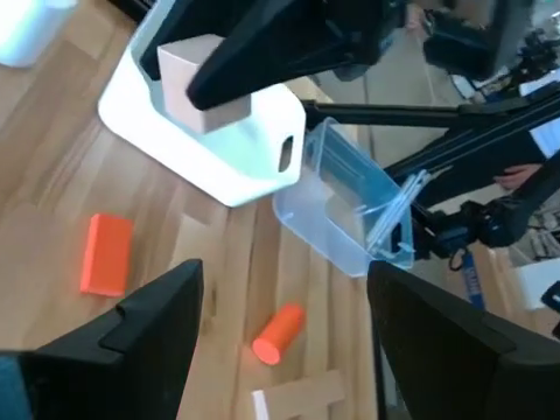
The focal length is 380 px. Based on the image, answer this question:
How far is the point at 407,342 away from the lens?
86mm

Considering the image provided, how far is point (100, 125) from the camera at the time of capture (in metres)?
0.34

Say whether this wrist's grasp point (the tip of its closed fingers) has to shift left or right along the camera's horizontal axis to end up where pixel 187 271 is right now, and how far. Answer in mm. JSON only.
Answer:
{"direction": "left", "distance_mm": 27}

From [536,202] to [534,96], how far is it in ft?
0.72

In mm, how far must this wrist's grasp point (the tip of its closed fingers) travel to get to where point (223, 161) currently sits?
259

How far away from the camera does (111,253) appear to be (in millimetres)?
286

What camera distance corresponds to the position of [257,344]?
0.37m

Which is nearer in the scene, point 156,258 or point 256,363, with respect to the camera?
point 156,258

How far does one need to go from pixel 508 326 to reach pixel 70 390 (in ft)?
0.24

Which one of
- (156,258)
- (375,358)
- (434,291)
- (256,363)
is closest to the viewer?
(434,291)

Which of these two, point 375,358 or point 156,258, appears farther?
point 375,358

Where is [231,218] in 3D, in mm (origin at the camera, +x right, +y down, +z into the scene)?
(-54, 10, 416)

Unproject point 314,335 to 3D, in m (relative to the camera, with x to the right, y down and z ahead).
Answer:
(0.039, 0.146, 0.440)

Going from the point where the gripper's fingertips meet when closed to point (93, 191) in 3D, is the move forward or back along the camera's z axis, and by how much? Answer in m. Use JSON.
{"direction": "forward", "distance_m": 0.200}

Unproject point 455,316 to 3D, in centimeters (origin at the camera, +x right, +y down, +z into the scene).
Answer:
(3.3, 2.0, 7.3)

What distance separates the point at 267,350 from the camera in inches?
14.35

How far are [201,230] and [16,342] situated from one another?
0.18 meters

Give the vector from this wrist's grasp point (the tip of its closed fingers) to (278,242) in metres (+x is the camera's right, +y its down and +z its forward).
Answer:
(-0.006, 0.019, 0.346)

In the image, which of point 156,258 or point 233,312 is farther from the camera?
point 233,312

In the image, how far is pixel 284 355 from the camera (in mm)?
396

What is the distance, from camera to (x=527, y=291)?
3.15 metres

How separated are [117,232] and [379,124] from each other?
0.38 metres

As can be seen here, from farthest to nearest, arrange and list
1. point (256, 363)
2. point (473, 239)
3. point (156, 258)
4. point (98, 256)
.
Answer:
point (473, 239)
point (256, 363)
point (156, 258)
point (98, 256)

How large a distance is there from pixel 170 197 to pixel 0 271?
158 mm

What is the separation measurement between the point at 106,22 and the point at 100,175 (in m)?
0.19

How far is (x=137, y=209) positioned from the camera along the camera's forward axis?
0.33 meters

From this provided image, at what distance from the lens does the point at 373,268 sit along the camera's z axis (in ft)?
0.34
